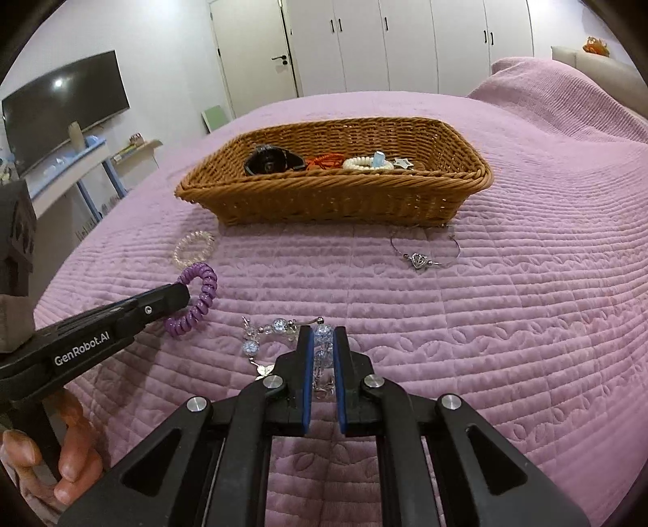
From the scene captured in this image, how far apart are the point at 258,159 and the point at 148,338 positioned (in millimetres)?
210

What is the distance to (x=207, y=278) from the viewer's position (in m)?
0.161

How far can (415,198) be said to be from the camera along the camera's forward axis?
0.181 meters

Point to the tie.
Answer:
(200,295)

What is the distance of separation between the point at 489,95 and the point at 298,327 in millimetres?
1560

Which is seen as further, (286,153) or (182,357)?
(286,153)

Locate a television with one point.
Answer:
(65, 109)

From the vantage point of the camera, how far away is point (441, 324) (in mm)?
141

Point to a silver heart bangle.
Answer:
[423, 253]

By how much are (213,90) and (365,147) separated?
2.726m

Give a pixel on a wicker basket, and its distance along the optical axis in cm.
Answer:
(332,198), 19.7 cm

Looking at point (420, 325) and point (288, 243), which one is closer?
point (420, 325)

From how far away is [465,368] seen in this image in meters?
0.117

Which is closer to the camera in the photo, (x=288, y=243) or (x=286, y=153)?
(x=288, y=243)

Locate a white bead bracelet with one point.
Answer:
(364, 162)

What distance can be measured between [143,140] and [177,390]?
1.945 meters

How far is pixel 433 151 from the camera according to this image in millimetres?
260

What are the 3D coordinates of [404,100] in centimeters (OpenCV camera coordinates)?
(32.4, -67.6, 78.6)

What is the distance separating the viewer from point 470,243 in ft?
0.614

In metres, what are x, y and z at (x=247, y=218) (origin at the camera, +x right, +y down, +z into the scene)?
(-0.074, -0.052, 0.236)

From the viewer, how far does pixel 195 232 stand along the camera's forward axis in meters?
0.251

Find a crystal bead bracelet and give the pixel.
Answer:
(279, 326)

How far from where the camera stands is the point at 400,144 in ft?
0.951
